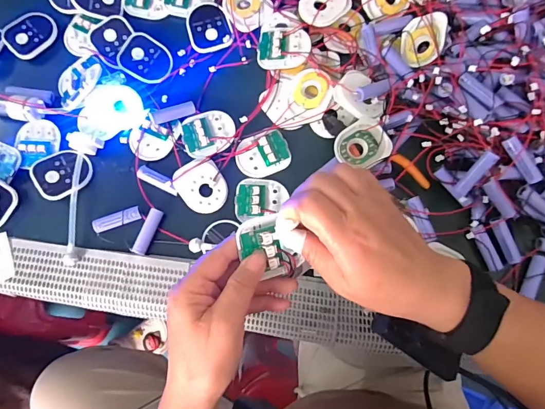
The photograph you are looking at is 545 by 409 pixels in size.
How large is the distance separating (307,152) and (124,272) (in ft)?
0.77

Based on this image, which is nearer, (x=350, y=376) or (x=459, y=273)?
(x=459, y=273)

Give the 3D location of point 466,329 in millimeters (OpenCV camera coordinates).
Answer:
(129, 83, 266)

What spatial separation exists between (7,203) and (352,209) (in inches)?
14.52

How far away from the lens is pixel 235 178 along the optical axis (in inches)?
17.28

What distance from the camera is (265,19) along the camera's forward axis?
0.46 m

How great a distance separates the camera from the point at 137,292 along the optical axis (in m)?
0.42

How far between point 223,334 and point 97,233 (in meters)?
0.23

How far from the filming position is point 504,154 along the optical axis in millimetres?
387

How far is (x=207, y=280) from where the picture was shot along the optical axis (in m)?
0.28

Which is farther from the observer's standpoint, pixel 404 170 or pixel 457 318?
pixel 404 170

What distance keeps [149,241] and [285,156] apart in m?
0.17

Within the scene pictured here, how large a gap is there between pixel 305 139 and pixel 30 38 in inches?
13.43

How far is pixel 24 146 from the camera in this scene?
1.429 ft

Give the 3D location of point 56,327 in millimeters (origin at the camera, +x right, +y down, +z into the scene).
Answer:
(-464, 265, 854)

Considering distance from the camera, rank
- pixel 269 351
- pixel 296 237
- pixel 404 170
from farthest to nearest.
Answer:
pixel 269 351 > pixel 404 170 > pixel 296 237

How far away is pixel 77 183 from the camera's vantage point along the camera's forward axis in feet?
1.40

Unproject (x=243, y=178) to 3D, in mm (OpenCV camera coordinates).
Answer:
(-32, -29, 439)

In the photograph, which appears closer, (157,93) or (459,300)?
(459,300)

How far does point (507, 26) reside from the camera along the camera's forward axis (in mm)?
435

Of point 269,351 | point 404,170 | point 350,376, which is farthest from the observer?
point 269,351

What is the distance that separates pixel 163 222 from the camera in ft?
1.42

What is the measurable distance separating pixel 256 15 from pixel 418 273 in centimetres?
34.4
